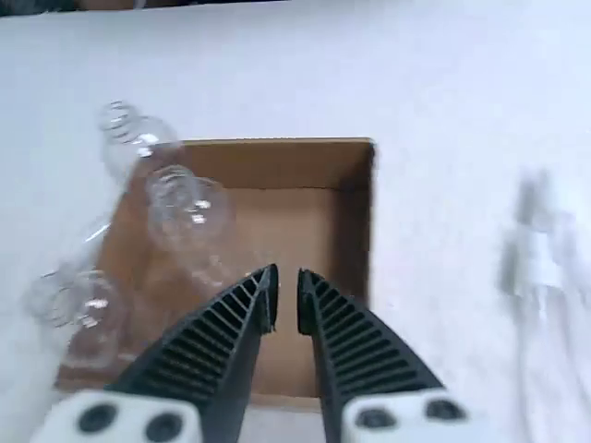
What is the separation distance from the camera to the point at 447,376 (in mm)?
245

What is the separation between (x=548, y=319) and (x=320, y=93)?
0.848ft

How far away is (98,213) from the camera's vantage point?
0.355 m

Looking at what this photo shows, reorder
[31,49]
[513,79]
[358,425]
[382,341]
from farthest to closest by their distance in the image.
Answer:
1. [31,49]
2. [513,79]
3. [382,341]
4. [358,425]

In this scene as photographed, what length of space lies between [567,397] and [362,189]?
0.599 ft

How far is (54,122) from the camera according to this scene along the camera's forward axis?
41.6 centimetres

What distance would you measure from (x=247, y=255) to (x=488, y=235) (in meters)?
0.171

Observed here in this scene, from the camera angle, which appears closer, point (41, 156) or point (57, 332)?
point (57, 332)

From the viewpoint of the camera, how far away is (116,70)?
44.5 cm

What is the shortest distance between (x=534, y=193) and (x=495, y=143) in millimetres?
51

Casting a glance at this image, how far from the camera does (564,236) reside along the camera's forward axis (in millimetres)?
286

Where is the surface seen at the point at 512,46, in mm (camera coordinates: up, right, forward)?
(160, 191, 381)

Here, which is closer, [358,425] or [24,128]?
[358,425]

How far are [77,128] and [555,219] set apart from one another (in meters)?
0.424

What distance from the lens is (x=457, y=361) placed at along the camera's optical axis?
24.8 centimetres

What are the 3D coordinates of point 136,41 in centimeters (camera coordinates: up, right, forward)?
(20.0, -18.5, 46.3)

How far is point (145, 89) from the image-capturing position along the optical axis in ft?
1.394

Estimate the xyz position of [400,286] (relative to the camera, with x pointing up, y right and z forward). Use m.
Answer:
(-0.043, 0.064, 0.277)

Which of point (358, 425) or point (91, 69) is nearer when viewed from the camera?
point (358, 425)

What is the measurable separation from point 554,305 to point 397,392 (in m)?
0.229

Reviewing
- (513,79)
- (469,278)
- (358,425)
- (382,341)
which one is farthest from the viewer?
(513,79)

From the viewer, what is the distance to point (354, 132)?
0.357 metres

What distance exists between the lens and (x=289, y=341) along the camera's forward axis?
0.273 meters
